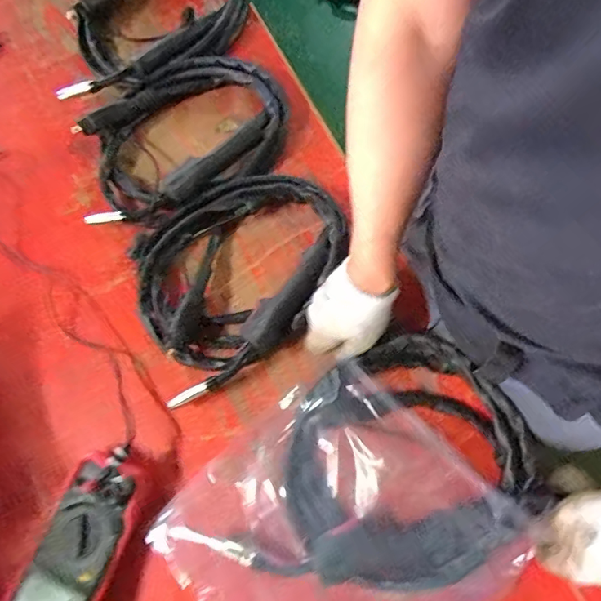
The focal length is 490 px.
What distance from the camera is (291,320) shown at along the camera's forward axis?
0.616 m

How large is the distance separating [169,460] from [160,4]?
0.721m

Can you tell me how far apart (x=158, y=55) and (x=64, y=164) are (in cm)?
21.7

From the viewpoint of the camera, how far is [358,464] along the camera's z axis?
22.51 inches

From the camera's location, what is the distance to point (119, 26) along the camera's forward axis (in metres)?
0.793

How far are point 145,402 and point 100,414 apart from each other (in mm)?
70

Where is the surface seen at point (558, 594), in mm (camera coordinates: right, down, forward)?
(275, 313, 521)

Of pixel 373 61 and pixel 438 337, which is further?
pixel 438 337

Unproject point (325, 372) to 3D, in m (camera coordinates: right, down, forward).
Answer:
(0.031, 0.089, 0.602)

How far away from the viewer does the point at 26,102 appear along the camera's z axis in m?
0.789

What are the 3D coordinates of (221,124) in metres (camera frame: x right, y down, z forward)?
(-0.120, -0.268, 0.743)

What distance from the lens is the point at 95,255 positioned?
2.300 feet

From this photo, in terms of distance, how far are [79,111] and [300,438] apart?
0.594m

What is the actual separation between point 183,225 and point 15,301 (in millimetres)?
257

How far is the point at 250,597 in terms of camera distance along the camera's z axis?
0.549m

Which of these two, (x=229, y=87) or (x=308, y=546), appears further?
(x=229, y=87)

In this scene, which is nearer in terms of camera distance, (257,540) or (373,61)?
(373,61)

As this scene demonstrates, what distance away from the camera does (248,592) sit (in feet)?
1.804

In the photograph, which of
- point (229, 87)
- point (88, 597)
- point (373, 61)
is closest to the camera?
point (373, 61)

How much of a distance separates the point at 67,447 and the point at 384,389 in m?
0.408

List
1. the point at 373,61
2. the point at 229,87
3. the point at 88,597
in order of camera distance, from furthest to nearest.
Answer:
1. the point at 229,87
2. the point at 88,597
3. the point at 373,61

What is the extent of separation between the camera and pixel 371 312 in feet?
1.697

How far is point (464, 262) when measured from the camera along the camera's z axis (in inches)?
15.46
